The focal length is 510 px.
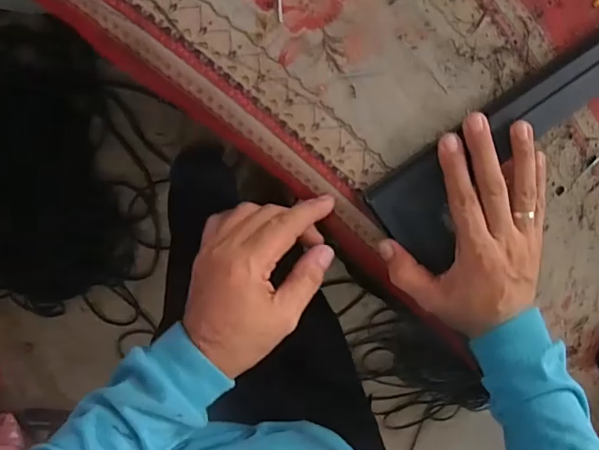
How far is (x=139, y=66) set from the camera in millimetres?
323

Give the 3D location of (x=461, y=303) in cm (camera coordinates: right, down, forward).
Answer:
(12.2, 5.6, 36.8)

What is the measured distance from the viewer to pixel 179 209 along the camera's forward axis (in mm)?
1026

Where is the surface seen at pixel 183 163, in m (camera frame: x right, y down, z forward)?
(-0.227, -0.125, 1.001)

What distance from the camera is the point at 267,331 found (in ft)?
1.14

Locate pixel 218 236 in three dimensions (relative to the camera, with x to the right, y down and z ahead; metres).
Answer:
(-0.057, 0.008, 0.360)

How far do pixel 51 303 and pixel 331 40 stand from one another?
1186 millimetres

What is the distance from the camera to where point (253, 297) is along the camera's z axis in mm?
333

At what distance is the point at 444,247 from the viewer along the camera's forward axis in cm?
37.1

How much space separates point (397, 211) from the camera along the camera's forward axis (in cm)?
36.6

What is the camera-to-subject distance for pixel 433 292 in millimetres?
375

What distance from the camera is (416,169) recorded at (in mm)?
359

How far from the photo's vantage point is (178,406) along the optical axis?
32.4 cm

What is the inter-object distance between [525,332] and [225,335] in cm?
22.7
